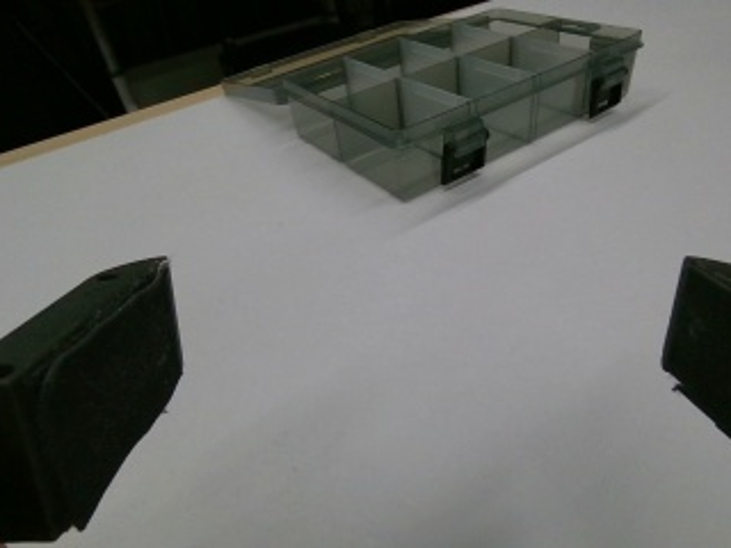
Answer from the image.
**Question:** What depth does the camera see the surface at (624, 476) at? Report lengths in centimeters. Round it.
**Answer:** 14

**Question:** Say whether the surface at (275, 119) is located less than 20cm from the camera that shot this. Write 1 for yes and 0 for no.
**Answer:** 0

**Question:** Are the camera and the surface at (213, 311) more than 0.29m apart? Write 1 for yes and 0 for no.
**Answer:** 0

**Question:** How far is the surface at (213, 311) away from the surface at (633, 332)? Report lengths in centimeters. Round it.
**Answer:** 17

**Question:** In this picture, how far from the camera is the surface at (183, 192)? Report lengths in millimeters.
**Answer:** 304

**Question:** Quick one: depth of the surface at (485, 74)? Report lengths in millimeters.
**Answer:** 300

